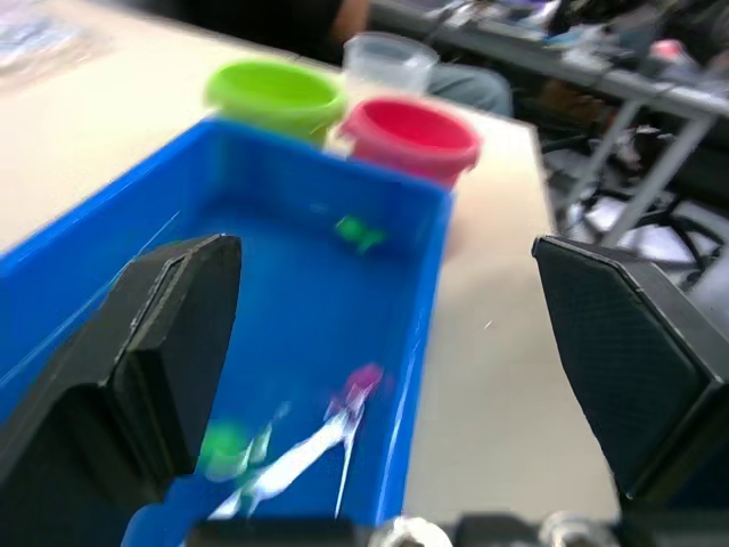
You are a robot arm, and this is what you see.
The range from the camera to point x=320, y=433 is 216 millimetres.
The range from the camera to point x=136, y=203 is 263 millimetres.
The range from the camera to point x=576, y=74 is 1042 millimetres.
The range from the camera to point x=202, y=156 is 324 millimetres.
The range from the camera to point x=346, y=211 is 345 millimetres.
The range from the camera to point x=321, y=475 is 202 millimetres.
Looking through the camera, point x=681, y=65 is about 1160 millimetres away.
